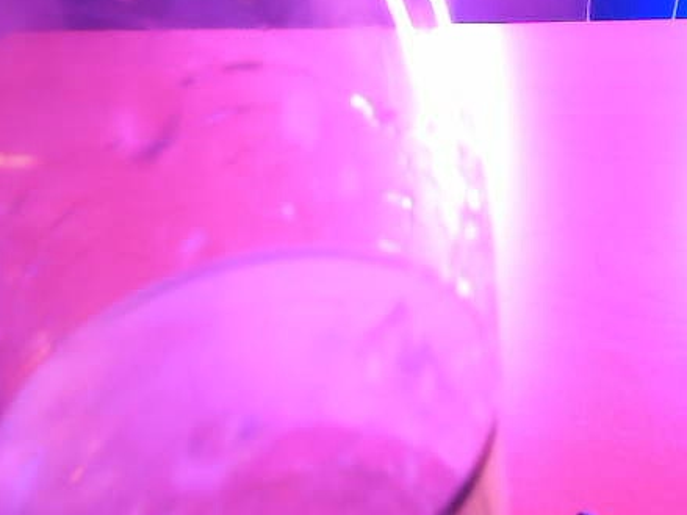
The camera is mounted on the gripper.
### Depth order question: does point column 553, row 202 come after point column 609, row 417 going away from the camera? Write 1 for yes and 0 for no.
1

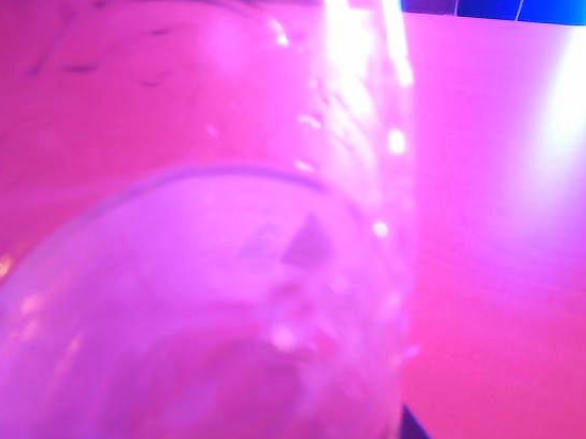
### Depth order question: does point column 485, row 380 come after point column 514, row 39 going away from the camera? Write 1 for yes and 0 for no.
0

